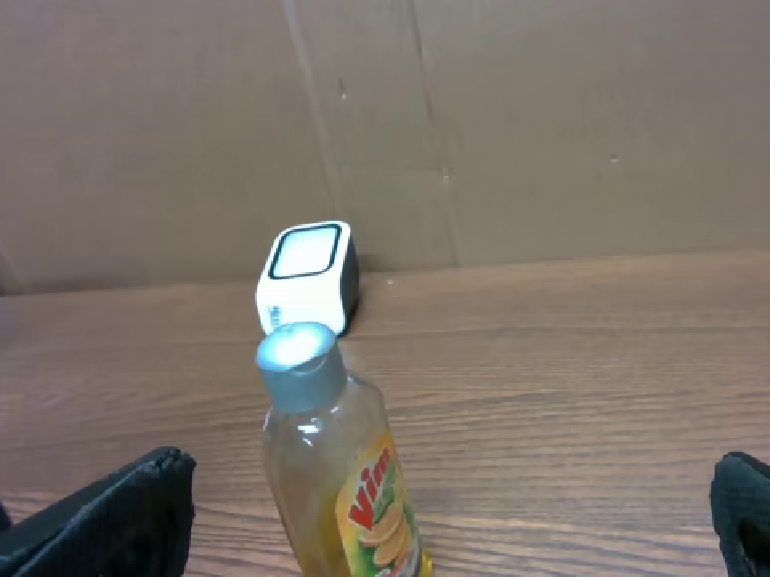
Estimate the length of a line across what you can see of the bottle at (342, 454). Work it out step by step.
True span ≈ 5.1 cm
Endpoints: (269, 476), (392, 440)
Span in the image = √((392 − 269)² + (476 − 440)²) = 128 px
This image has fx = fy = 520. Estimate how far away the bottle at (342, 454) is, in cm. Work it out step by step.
Depth = focal length × true span ÷ span in the image = 520 × 5.1 ÷ 128 = 20.7 cm
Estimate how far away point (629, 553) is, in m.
0.28
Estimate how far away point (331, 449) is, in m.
0.20
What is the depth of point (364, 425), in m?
0.21
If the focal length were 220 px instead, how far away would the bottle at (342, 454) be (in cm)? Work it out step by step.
Depth = focal length × true span ÷ span in the image = 220 × 5.1 ÷ 128 = 8.8 cm
